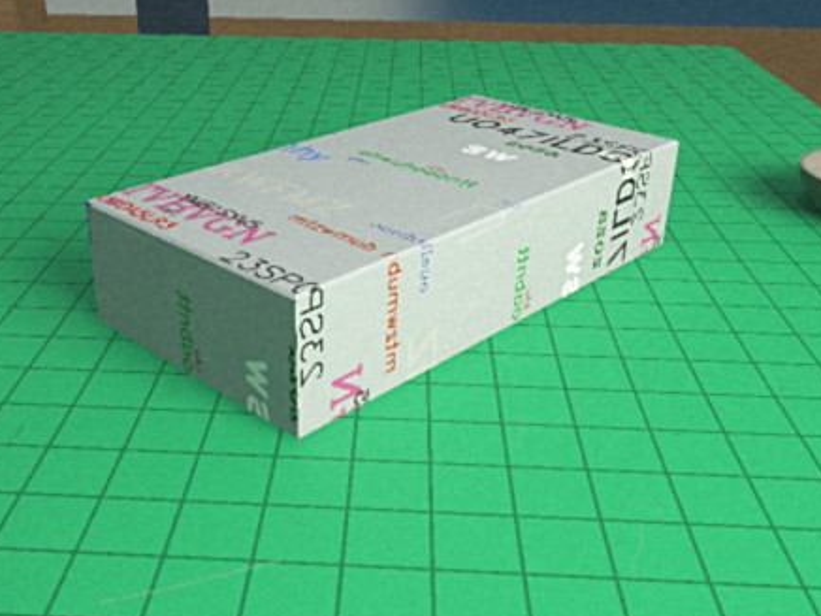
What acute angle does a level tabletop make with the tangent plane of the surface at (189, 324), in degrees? ~90 degrees
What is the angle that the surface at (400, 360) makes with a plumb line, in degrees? ~0 degrees
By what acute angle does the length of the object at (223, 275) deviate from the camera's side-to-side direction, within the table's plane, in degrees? ~48 degrees
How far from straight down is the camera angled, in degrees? ~64 degrees
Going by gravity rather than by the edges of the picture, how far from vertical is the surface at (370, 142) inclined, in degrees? ~90 degrees
